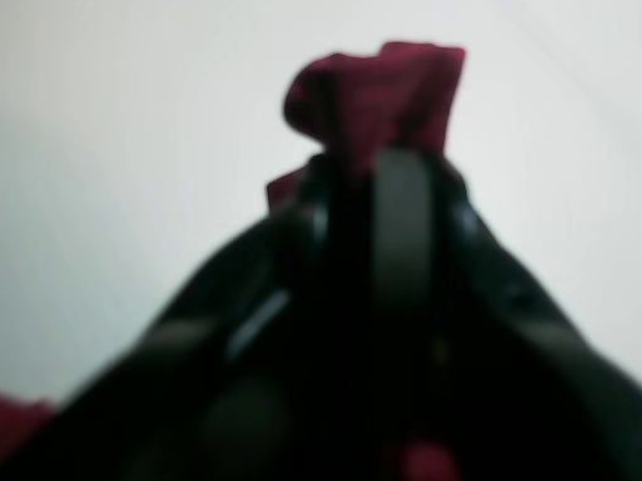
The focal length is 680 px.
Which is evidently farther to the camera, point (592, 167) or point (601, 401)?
point (592, 167)

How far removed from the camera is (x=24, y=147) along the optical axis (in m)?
0.280

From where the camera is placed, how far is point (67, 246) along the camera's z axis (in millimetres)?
265

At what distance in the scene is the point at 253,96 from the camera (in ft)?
0.994

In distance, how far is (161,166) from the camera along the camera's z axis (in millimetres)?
284

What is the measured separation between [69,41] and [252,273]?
24.9cm

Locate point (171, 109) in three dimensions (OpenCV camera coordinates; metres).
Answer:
(-0.063, -0.056, 0.295)

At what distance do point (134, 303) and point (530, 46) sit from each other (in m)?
0.228

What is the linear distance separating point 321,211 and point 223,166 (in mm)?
186

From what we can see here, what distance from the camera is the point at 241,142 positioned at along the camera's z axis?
0.293 metres

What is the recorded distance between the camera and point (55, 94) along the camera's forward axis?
0.291 meters

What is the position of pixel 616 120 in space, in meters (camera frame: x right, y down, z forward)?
(0.146, -0.059, 0.325)

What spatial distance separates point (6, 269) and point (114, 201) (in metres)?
0.046

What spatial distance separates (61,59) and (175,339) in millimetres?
254

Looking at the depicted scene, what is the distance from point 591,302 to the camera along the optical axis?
0.283 metres

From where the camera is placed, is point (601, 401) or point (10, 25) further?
point (10, 25)

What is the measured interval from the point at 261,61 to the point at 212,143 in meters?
0.049

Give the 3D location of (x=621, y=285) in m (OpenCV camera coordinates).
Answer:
(0.132, 0.020, 0.289)

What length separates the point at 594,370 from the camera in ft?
0.233

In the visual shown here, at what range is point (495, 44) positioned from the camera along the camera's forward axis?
0.335 metres
